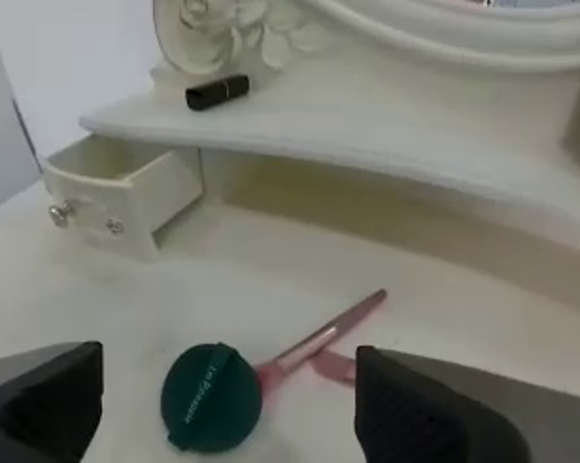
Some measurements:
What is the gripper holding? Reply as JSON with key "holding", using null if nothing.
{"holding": null}

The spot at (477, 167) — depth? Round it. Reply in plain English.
17 cm from the camera.

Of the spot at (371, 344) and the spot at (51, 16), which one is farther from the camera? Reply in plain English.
The spot at (51, 16) is more distant.

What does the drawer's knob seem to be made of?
The knob looks like clear glass or crystal, perhaps with some metal.

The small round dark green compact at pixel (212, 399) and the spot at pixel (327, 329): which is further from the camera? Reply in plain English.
That's the spot at pixel (327, 329).

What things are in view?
A white vanity with a small open drawer and carved mirror frame, a black lipstick-like tube, a round dark green item, a pink brush-like item, another pink piece and dark gripper fingers are in view.

